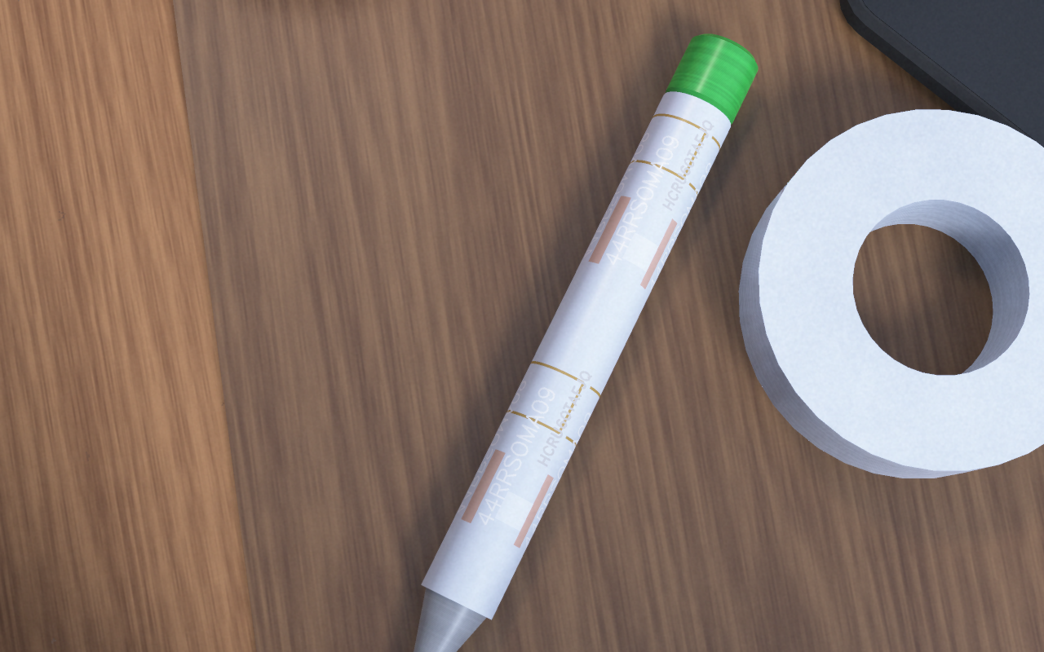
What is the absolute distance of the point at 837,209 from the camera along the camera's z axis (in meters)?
0.285

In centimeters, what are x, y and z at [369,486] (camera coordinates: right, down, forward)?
(-2.8, 2.9, 29.1)

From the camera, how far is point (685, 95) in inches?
11.55

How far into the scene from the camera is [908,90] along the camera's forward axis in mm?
310

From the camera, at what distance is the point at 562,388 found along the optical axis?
282 millimetres

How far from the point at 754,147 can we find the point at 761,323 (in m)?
0.041

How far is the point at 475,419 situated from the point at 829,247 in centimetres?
7.2

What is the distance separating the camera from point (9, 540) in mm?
288

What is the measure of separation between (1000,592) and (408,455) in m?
0.112

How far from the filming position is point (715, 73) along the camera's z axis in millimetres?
293

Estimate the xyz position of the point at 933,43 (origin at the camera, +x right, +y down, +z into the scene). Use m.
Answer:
(0.078, -0.054, 0.303)

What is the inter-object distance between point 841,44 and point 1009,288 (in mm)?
58

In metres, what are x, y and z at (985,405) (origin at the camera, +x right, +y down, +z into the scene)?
(0.082, 0.014, 0.281)

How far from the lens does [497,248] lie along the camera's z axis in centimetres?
30.0

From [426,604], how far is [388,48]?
0.347 ft

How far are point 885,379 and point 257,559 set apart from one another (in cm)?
11.7

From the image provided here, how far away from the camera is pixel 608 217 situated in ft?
0.957

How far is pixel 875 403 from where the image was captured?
0.917 ft
